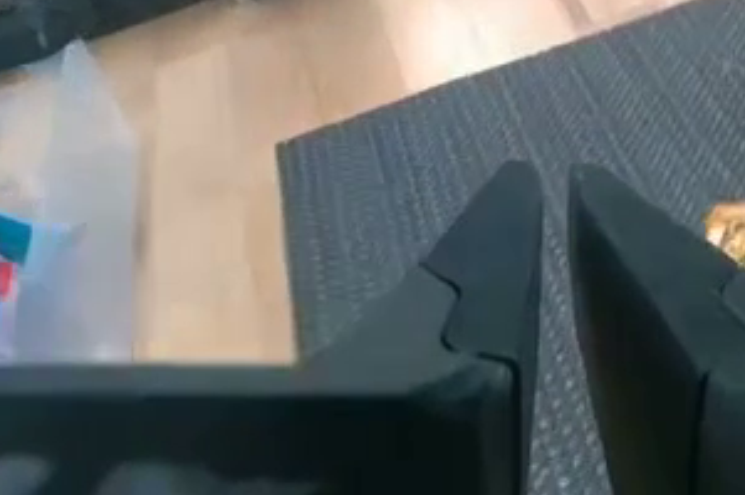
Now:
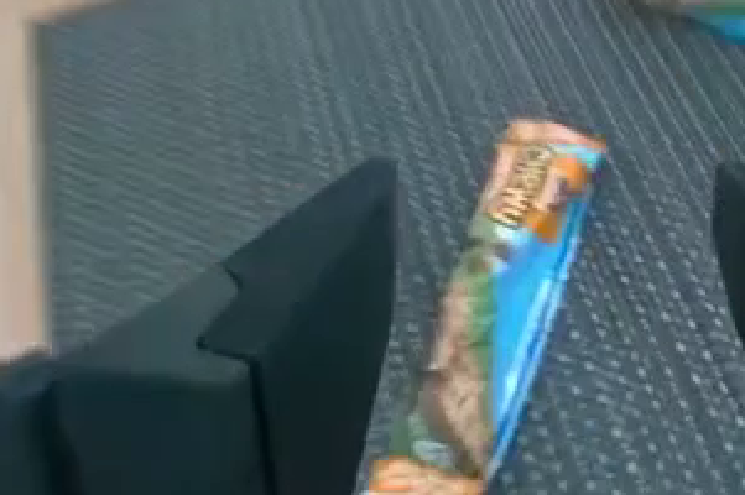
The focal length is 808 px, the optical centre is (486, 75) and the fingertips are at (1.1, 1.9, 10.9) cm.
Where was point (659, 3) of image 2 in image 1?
out of view
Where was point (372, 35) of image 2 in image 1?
[573, 141]
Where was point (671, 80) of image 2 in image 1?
out of view
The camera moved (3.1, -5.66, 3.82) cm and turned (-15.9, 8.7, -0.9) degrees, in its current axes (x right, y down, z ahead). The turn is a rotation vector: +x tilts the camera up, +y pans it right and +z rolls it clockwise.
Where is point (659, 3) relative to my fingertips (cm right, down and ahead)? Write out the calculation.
Match in image 1: out of view, so can't triangulate
Depth ≈ 32.0 cm
Right of the camera = (x - centre x) · depth / focal length = (659 - 486) · 32.0 / 808 = 6.9 cm
Down from the camera = (y - centre y) · depth / focal length = (3 - 75) · 32.0 / 808 = -2.9 cm
From the fingertips = (right, down, depth) - fingertips = (6.9, -2.9, 32.0) - (1.1, 1.9, 10.9) = (5.8, -4.8, 21.1) cm
Between the fingers? no
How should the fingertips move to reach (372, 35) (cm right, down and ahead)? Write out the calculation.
Match in image 1: (573, 141)
Lens distortion: small
Without the rotation = (573, 141) rotated by (15.9, -8.7, 0.9) degrees = (450, -85)
Disparity in y = -85 - 35 = -120 px
Pixels from centre = -85 - 75 = -160 px
Depth = (focal length · move down - pixels from centre · move ahead) / disparity = (808 · (-5.66) - (-160) · 3.82) / (-120) = (-4573.28 - (-611.2)) / (-120) = -3962.08 / (-120) = 33.0 cm
Right of the camera = (x - centre x) · depth / focal length = (372 - 486) · 33.0 / 808 = -4.7 cm
Down from the camera = (y - centre y) · depth / focal length = (35 - 75) · 33.0 / 808 = -1.6 cm
From the fingertips = (right, down, depth) - fingertips = (-4.7, -1.6, 33.0) - (1.1, 1.9, 10.9) = (-5.8, -3.5, 22.1) cm
Between the fingers? no
